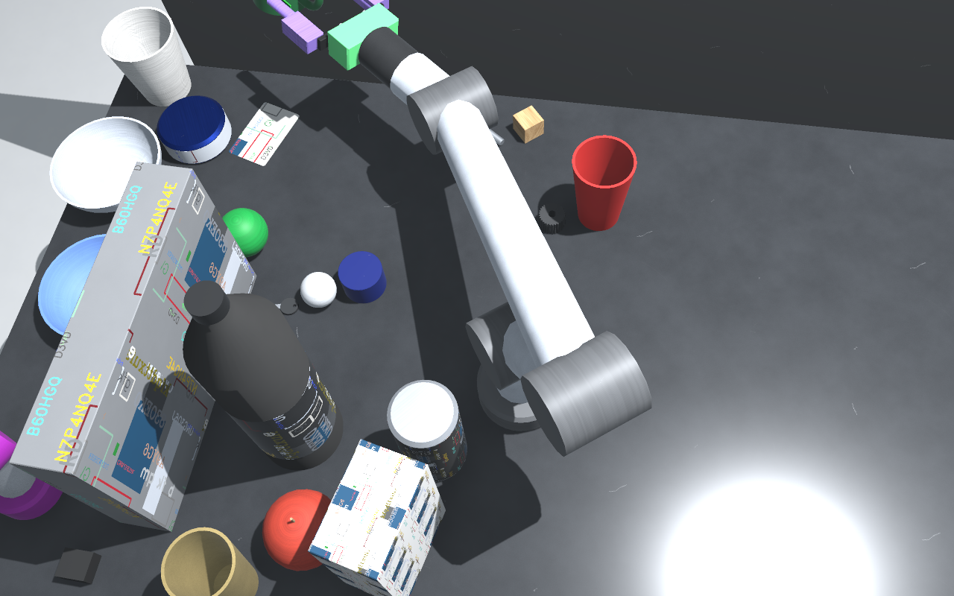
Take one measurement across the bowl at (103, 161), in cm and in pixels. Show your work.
Physical size ~ 13.2 cm
Opposite edges: (65, 200), (142, 122)
Size in the image = sqrt((142 - 65)**2 + (200 - 122)**2) = 110 px
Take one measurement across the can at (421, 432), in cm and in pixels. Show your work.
Physical size ~ 6.3 cm
Opposite edges: (394, 439), (461, 422)
Size in the image = sqrt((461 - 394)**2 + (439 - 422)**2) = 69 px
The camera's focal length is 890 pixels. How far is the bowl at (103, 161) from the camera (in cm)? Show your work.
Distance from the camera = focal length * physical size / size in the image = 890 * 13.2 / 110 = 106.8 cm
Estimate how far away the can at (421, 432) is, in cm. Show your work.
Distance from the camera = focal length * physical size / size in the image = 890 * 6.3 / 69 = 81.3 cm
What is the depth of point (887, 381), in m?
0.926
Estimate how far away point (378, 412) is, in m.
0.945
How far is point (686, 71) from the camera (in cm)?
121.5
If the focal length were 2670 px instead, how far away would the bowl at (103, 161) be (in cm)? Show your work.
Distance from the camera = focal length * physical size / size in the image = 2670 * 13.2 / 110 = 320.4 cm
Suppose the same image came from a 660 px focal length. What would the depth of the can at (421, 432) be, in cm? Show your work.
Distance from the camera = focal length * physical size / size in the image = 660 * 6.3 / 69 = 60.3 cm
